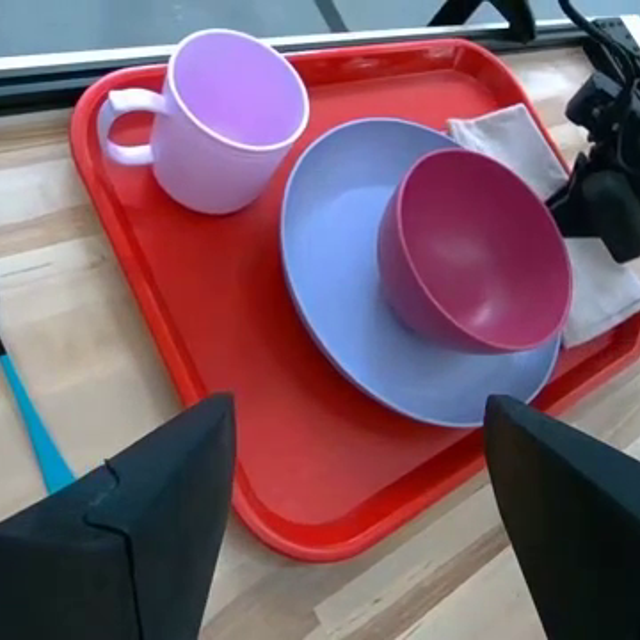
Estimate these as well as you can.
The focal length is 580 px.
fingertips to the pale pink plastic mug located at x=232, y=104 - left by 6.8 cm; up by 6.3 cm; forward by 31.7 cm
Vertical TCP aim correction toward the tray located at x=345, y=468 (wrist cam) - down
fingertip plane to the tray - 23.4 cm
